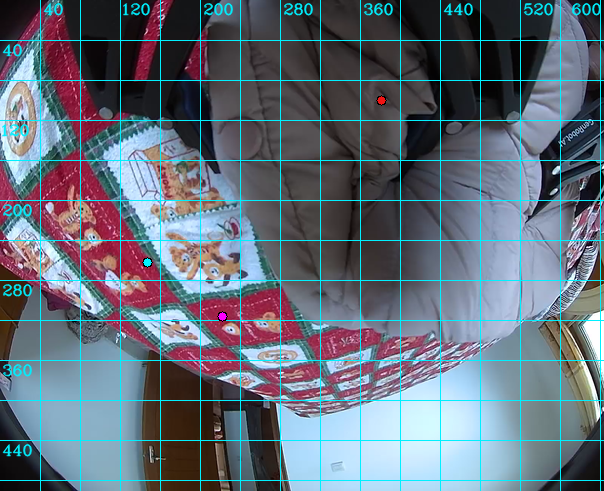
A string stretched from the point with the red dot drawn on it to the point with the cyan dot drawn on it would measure 184 millimeters.
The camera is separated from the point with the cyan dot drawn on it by 149 millimeters.
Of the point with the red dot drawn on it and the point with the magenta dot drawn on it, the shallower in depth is the point with the red dot drawn on it.
